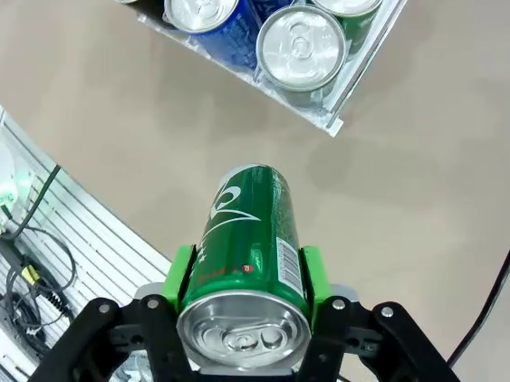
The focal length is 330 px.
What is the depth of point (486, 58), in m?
0.27
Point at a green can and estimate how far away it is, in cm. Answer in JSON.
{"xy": [244, 316], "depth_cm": 9.9}
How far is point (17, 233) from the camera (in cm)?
54.1
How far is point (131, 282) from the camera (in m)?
0.55
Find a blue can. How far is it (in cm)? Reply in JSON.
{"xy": [207, 2], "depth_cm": 18.8}
